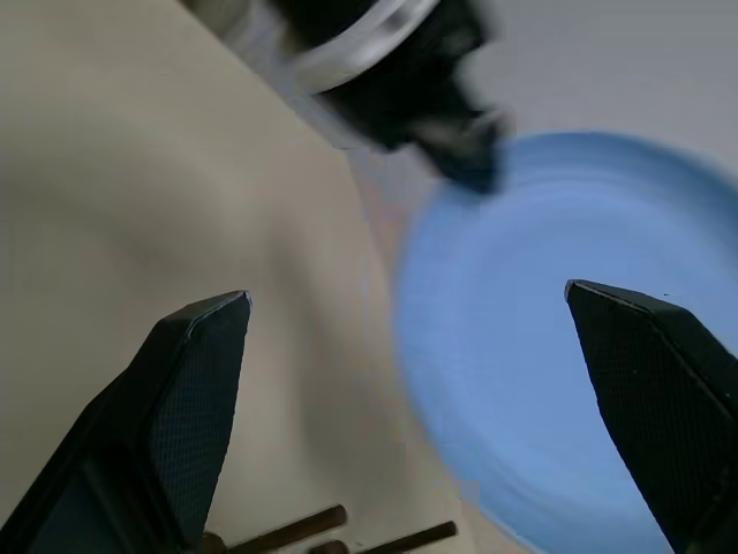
the point at (499, 404) depth estimate - 20 cm
the point at (436, 306) depth estimate - 22 cm
the point at (172, 466) depth estimate - 6 cm
the point at (202, 347) depth estimate - 8 cm
the point at (540, 227) depth estimate - 23 cm
the point at (426, 23) depth estimate - 14 cm
the point at (638, 158) distance from lens - 22 cm
